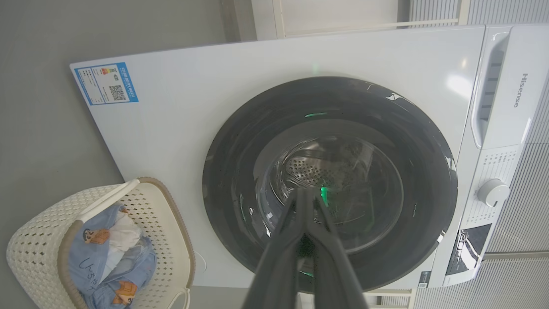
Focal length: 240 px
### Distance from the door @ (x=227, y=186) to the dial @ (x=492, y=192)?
They're about 516 mm apart.

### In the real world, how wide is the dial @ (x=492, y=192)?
Maybe 57 mm.

